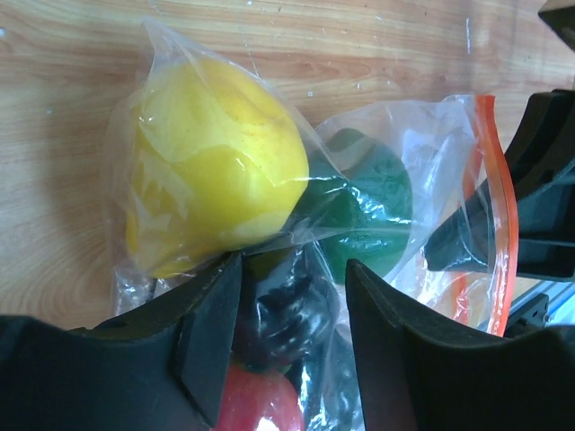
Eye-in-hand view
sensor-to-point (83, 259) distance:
6.0 inches.
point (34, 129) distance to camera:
5.3 inches.
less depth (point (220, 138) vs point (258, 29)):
Point (220, 138).
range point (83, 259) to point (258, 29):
5.5 inches.
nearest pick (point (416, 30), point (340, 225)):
Point (340, 225).
